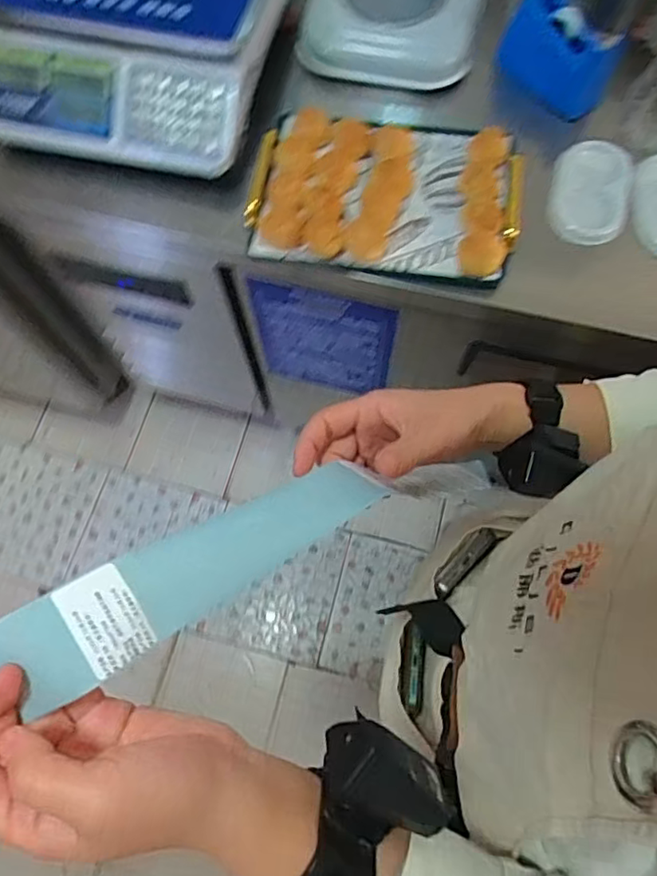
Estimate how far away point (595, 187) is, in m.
0.72
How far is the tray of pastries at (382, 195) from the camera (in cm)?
71.6
